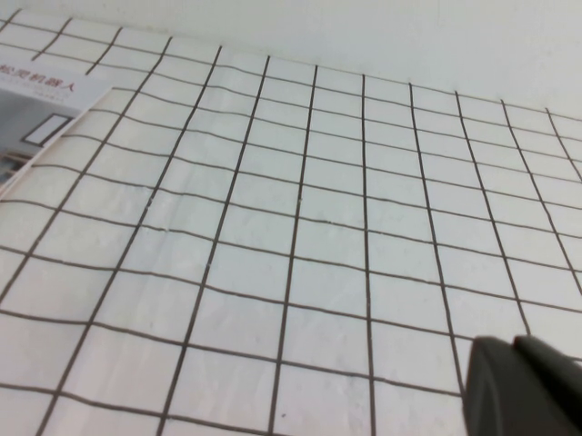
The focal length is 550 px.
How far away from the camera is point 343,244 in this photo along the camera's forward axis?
0.363m

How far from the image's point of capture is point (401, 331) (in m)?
0.315

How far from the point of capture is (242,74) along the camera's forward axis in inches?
20.52

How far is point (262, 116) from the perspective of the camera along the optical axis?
47.1cm

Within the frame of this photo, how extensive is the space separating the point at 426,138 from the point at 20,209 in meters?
0.332

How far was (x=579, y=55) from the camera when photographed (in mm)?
542

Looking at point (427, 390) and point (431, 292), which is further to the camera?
point (431, 292)

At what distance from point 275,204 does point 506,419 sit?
30.4cm

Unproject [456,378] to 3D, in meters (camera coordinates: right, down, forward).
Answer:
(0.089, 0.079, 0.296)

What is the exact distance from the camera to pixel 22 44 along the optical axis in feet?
1.608

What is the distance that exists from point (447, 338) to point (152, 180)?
217 millimetres

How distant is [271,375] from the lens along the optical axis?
0.276 metres

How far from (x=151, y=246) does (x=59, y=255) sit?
50 millimetres

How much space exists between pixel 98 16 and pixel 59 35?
0.050 m

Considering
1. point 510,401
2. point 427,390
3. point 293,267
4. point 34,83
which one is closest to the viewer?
point 510,401

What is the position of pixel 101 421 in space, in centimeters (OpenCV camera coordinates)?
(-8.2, 8.4, 24.4)

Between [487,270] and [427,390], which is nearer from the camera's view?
[427,390]

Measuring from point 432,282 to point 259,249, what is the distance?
11.2cm

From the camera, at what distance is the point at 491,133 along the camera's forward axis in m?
0.523

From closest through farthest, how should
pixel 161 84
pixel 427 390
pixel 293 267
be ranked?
1. pixel 427 390
2. pixel 293 267
3. pixel 161 84

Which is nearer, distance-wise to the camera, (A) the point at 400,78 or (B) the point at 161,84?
(B) the point at 161,84

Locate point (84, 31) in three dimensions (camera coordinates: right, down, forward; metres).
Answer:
(-0.195, -0.189, 0.529)

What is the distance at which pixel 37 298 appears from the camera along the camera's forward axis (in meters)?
0.287
